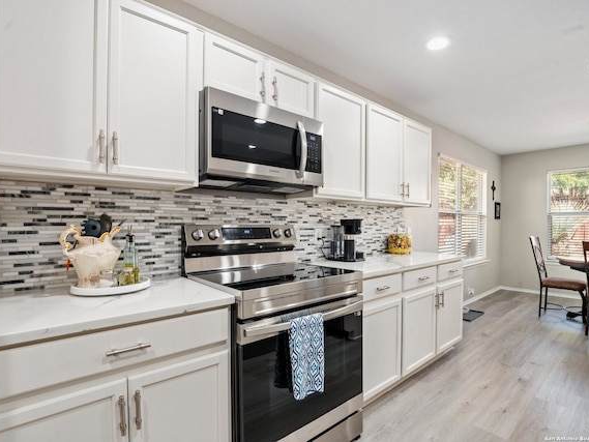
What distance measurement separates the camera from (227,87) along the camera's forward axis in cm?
177

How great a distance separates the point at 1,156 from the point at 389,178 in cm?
248

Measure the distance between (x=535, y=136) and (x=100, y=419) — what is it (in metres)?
5.80

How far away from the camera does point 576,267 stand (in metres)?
3.77

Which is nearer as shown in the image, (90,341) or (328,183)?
(90,341)

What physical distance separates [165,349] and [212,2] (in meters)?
1.91

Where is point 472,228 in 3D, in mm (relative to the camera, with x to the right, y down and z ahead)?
(2854, 116, 5181)

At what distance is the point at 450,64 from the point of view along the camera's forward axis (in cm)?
262

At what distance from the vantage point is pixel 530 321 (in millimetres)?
4018

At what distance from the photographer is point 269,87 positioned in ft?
6.40

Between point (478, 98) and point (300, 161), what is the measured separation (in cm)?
247

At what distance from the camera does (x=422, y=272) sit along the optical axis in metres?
2.58

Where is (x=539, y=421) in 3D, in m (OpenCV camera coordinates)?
(1.53, 1.25, 2.00)

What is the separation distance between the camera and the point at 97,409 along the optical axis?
3.62ft

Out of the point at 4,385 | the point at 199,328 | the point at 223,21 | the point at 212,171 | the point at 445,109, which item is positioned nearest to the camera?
the point at 4,385

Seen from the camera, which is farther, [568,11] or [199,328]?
[568,11]

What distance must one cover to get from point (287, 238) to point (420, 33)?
1.65 meters

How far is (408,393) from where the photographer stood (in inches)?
92.9

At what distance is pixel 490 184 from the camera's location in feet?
18.4

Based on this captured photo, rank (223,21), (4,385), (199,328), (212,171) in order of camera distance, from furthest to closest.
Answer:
(223,21)
(212,171)
(199,328)
(4,385)

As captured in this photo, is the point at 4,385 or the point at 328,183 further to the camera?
the point at 328,183

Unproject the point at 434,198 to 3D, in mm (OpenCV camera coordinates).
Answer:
(1788, -291, 4144)

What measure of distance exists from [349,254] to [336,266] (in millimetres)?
296
